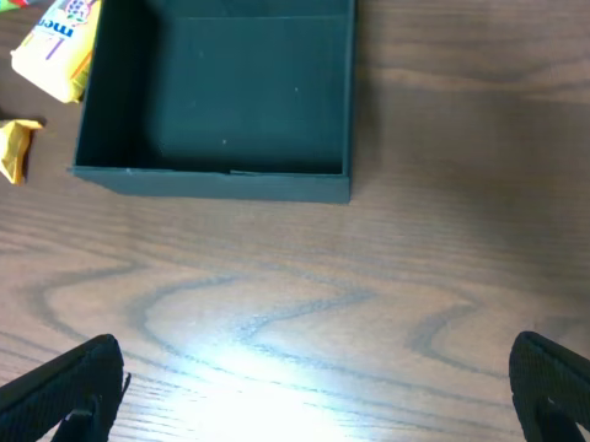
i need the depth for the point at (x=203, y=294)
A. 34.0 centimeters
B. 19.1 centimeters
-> A. 34.0 centimeters
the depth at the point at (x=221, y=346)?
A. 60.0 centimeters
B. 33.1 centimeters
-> B. 33.1 centimeters
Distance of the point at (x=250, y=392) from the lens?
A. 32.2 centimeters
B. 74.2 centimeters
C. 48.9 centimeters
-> A. 32.2 centimeters
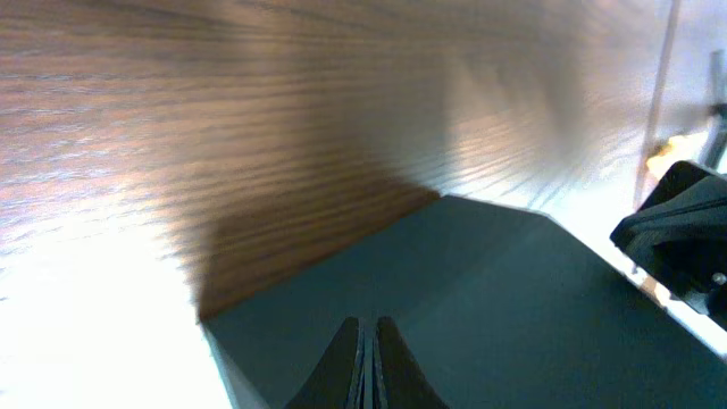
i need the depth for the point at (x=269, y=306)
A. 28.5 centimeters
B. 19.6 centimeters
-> B. 19.6 centimeters
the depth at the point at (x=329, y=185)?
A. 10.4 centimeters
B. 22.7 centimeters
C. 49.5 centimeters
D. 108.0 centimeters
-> B. 22.7 centimeters
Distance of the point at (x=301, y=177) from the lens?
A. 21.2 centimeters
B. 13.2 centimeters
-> A. 21.2 centimeters
